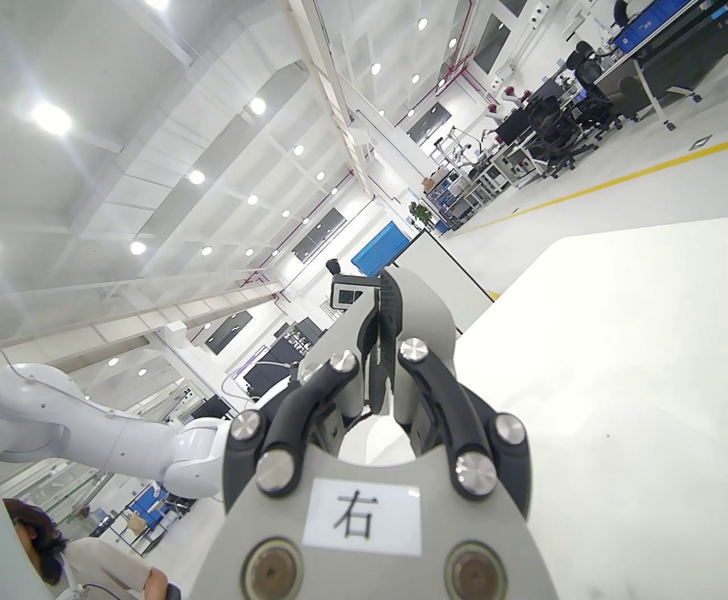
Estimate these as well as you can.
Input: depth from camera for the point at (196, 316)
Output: In this image, the depth of the point at (196, 316) is roughly 5.392 m.
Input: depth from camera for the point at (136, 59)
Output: In this image, the depth of the point at (136, 59) is roughly 2.135 m.
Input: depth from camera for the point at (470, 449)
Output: In this image, the depth of the point at (470, 449) is roughly 0.063 m.
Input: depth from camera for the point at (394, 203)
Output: In this image, the depth of the point at (394, 203) is roughly 6.190 m.
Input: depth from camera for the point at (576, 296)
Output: In this image, the depth of the point at (576, 296) is roughly 0.383 m.
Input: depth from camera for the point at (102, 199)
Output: In this image, the depth of the point at (102, 199) is roughly 2.826 m.
